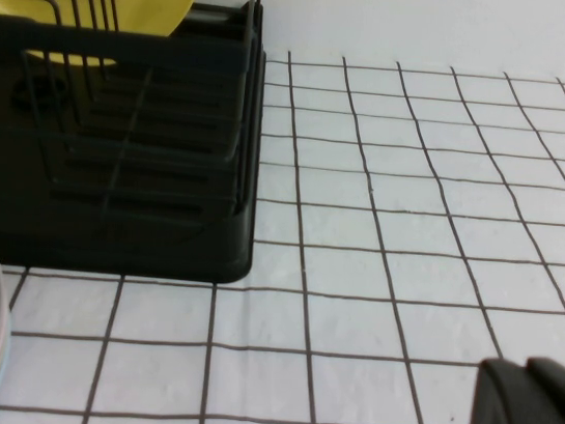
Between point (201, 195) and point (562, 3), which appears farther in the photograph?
point (562, 3)

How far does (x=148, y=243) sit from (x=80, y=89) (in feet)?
0.628

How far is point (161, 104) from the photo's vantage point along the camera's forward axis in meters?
0.490

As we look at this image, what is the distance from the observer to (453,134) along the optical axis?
0.530 m

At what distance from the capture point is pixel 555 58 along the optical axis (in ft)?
2.058

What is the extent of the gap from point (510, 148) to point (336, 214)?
187 mm

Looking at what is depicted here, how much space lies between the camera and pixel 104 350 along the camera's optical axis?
318 mm

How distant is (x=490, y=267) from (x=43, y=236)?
0.898 ft

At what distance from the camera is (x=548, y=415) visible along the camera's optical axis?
90 mm

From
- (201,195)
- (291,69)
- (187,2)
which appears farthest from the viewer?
(291,69)

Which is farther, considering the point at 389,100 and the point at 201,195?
the point at 389,100

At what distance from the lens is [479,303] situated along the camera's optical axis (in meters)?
0.381

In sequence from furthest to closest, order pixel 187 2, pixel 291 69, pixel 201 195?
pixel 291 69, pixel 187 2, pixel 201 195

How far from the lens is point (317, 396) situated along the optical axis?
0.316 meters

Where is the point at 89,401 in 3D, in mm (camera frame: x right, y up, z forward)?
(-92, -91, 296)

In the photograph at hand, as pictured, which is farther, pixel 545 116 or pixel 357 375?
pixel 545 116

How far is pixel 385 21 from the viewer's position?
1.949 ft

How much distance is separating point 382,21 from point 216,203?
30.1 cm

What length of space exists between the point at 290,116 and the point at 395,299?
0.206 meters

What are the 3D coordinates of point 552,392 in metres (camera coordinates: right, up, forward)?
(0.041, -0.028, 0.098)

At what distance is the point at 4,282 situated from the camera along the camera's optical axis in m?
0.339

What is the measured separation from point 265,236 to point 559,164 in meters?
0.265

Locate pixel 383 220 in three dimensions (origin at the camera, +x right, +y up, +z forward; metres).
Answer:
(0.068, -0.006, 0.428)
